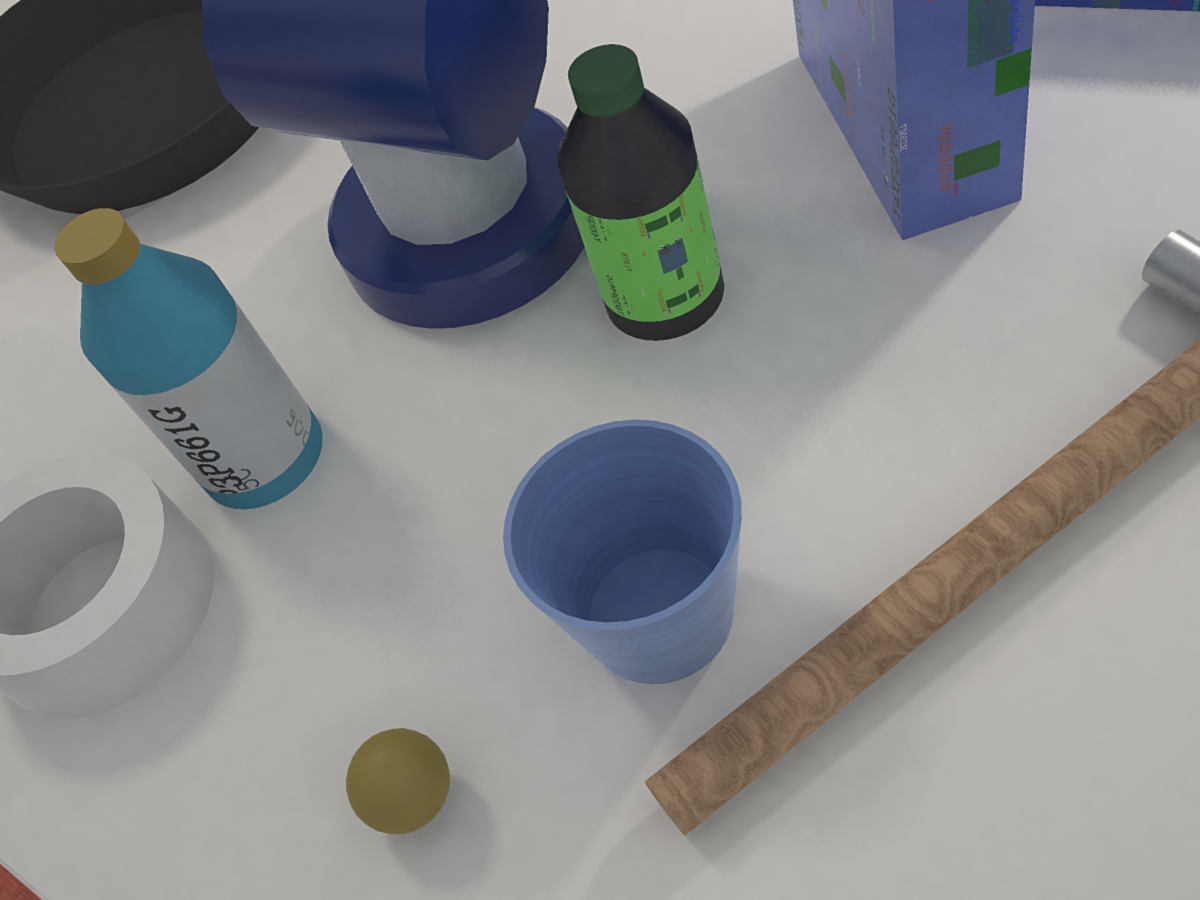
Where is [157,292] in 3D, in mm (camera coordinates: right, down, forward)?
(-184, -65, 521)

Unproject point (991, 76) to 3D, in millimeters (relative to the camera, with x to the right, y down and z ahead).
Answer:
(172, -164, 550)

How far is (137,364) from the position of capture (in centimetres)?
52.6

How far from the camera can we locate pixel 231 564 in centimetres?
60.0

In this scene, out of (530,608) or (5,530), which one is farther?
(5,530)

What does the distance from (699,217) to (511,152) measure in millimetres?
117

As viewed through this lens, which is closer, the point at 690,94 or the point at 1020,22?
the point at 1020,22

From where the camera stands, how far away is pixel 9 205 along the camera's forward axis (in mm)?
802

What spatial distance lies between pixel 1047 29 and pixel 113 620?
1.842 ft

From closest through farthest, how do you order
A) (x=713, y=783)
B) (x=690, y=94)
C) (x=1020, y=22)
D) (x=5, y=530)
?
1. (x=713, y=783)
2. (x=1020, y=22)
3. (x=5, y=530)
4. (x=690, y=94)

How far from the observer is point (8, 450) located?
677 millimetres

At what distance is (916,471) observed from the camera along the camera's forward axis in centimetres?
54.6

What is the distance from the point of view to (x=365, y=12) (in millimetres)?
523

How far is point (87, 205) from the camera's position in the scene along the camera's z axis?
0.760 m

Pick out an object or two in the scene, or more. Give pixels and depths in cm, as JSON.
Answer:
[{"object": "cup", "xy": [631, 546], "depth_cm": 54.4}, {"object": "ball", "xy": [397, 781], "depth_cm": 47.6}]

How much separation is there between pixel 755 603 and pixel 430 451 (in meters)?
0.182

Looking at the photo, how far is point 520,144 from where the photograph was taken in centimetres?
65.5

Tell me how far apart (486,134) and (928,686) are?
1.012ft
